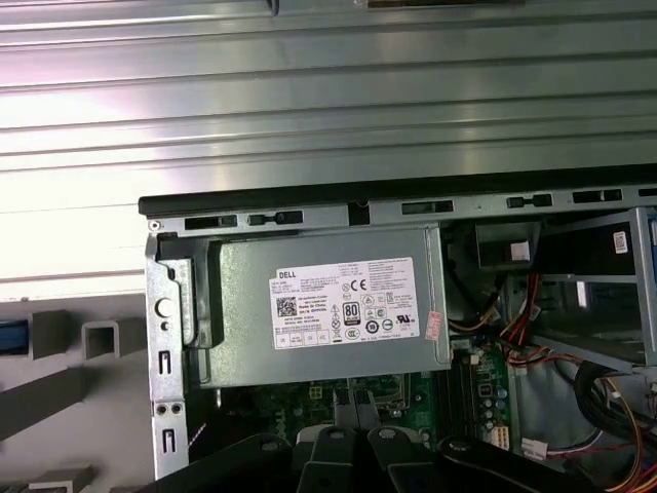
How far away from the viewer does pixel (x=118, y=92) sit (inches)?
14.9 in.
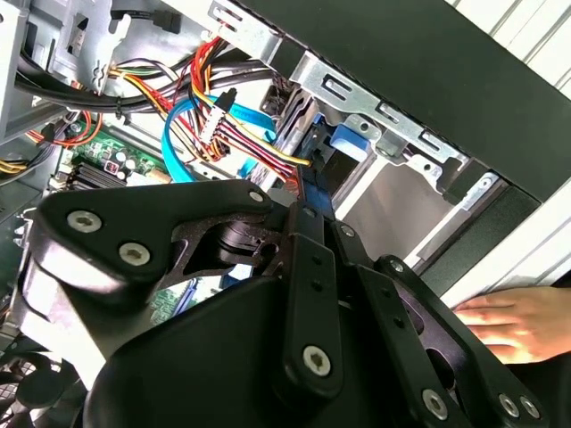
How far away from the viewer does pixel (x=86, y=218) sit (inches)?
2.8 in.
